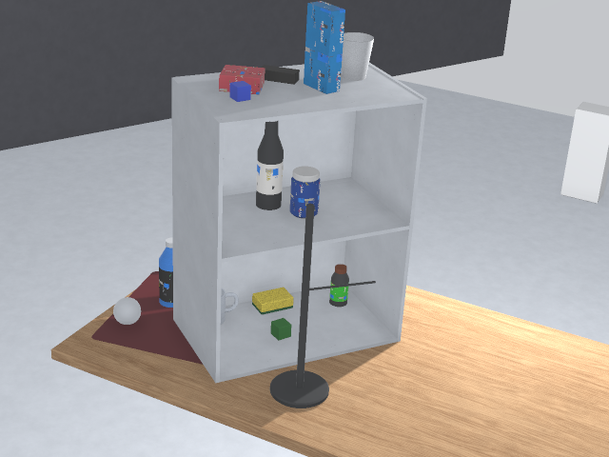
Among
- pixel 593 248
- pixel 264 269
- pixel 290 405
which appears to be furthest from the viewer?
pixel 593 248

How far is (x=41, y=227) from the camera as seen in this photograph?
16.205ft

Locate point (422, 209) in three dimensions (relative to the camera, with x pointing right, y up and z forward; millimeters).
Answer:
(604, 95, 5327)

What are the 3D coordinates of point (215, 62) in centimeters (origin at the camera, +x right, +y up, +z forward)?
(-54.4, 101.5, 633.1)

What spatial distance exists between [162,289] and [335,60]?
2.514ft

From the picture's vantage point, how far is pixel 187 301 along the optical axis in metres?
2.425

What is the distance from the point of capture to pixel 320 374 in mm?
2380

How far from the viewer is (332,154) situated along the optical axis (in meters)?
2.554

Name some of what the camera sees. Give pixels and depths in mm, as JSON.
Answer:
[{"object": "bottle", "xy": [339, 293], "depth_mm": 2617}, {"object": "block", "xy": [240, 91], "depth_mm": 2156}]

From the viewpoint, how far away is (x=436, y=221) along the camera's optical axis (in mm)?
5216

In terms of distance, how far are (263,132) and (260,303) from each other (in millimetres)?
432

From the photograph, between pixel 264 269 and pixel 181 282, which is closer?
pixel 181 282

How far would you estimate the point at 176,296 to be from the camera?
2.505m

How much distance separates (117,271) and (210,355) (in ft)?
7.703

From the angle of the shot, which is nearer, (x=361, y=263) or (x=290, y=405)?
(x=290, y=405)

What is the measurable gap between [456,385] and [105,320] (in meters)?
0.864

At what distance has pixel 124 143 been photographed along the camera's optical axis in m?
5.916

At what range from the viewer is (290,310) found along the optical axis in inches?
102.60
